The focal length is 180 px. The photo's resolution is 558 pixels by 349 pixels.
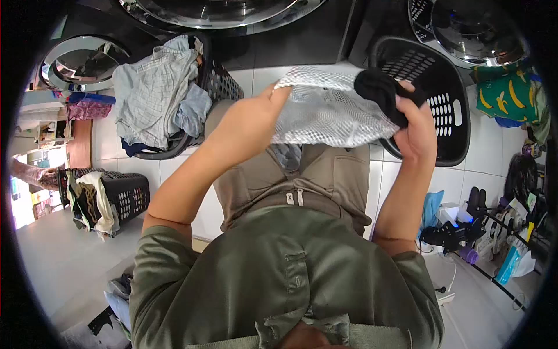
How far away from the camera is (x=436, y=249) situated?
662mm

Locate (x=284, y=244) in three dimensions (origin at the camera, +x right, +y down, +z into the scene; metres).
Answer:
(-0.002, 0.092, 0.248)

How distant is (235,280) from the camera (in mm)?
182

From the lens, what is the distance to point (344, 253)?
0.213 m

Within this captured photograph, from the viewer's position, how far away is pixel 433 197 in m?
0.655

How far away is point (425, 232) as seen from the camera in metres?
0.672

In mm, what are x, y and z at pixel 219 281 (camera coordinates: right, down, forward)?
(-78, 118, 174)

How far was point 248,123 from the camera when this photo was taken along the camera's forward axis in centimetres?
19.8

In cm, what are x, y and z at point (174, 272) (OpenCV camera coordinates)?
(-13.5, 11.2, 16.5)

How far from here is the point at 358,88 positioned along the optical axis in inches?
7.17

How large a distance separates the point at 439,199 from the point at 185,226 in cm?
102.5

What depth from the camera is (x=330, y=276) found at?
0.612ft

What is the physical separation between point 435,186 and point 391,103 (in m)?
0.781

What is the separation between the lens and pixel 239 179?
0.385 m
